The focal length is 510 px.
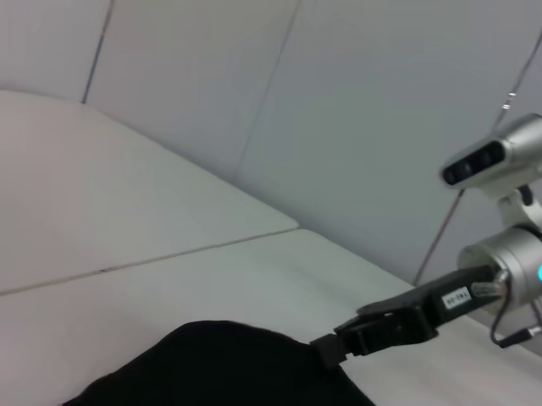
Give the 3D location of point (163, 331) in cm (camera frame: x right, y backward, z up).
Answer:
(-8.5, -43.5, -10.6)

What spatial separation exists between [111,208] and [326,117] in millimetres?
411

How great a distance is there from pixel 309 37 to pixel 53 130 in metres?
0.450

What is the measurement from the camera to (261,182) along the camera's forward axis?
945 mm

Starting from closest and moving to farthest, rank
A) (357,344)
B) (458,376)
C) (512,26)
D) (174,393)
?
1. (174,393)
2. (357,344)
3. (458,376)
4. (512,26)

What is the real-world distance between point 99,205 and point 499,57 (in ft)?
1.970

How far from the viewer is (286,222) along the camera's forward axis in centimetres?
86.8

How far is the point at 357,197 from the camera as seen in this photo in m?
0.869

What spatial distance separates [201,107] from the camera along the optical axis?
0.983m

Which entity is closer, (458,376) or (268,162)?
(458,376)

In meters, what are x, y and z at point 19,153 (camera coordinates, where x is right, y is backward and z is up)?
(-0.325, -0.689, 0.069)

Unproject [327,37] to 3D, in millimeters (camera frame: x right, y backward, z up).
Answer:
(104, -869, 283)

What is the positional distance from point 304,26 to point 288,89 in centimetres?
10.7

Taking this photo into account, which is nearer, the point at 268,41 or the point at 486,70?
the point at 486,70

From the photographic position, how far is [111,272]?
49.3 cm

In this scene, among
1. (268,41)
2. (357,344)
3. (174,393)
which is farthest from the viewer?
(268,41)

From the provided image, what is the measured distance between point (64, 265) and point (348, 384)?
0.898 feet

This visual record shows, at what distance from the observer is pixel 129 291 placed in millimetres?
474

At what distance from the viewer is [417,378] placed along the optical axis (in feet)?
1.756

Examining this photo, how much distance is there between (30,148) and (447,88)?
2.023 ft

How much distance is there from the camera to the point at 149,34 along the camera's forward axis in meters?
1.013

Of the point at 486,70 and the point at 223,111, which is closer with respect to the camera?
the point at 486,70

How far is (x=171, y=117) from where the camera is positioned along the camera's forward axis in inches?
39.87
